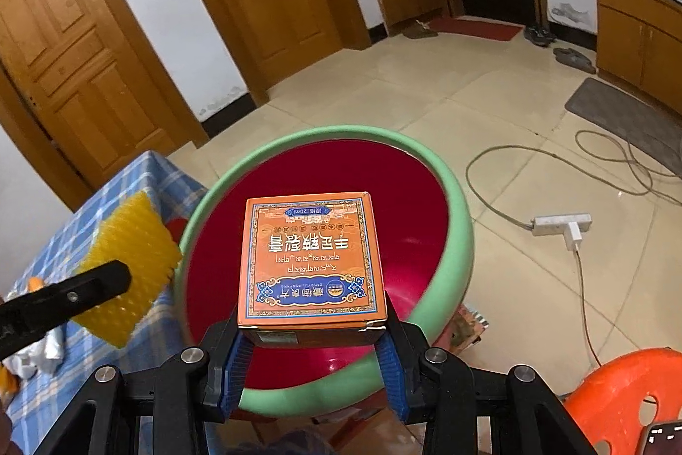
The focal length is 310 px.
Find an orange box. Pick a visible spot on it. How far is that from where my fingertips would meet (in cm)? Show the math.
Where the fingertips would meet: at (320, 302), depth ≈ 12.9 cm
Orange box: at (312, 287), depth ≈ 8.8 cm
Ahead = object depth - fingertip depth = 8.8 - 12.9 = -4.1 cm
Right of the fingertips ≈ -0.3 cm
Down from the fingertips ≈ -1.6 cm
Distance = √(ahead² + right² + down²) = √((-4.1)² + (-0.3)² + (-1.6)²) = 4.4 cm
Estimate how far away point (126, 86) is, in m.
1.46
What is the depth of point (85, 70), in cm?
126.6
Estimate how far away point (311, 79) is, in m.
1.83
